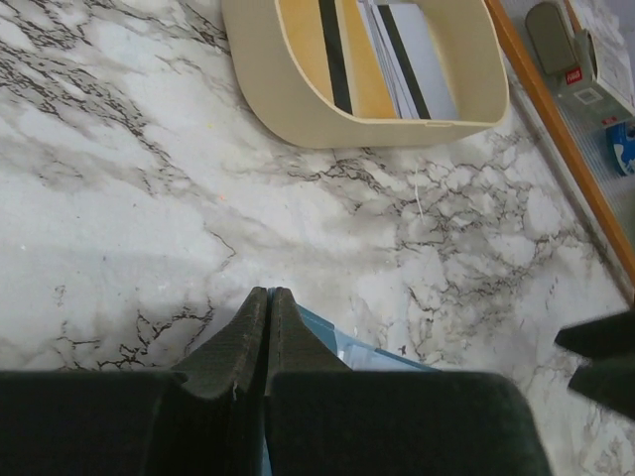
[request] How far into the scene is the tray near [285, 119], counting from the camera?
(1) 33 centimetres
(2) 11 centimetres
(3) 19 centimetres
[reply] (3)
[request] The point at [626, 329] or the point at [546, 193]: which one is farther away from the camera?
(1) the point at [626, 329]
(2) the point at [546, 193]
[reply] (2)
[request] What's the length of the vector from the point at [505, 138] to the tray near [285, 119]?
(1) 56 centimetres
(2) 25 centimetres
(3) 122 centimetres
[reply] (2)
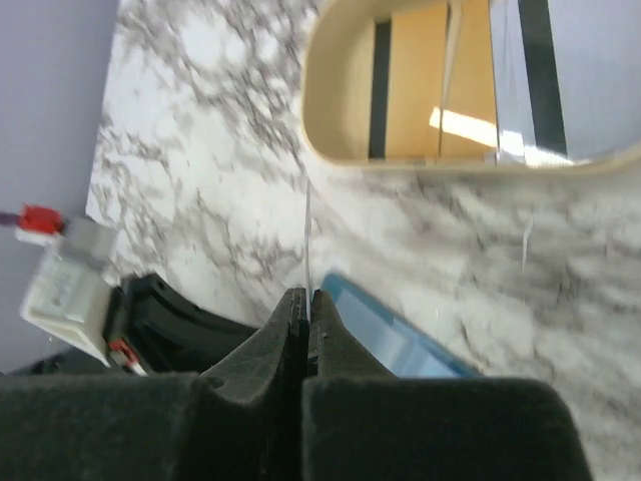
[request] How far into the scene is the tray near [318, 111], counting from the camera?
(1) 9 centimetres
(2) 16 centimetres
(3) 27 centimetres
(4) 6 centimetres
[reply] (3)
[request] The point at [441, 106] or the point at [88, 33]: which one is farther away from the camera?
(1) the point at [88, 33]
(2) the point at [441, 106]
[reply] (1)
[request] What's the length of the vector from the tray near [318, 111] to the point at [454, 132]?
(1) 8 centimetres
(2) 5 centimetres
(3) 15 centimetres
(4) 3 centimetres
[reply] (1)
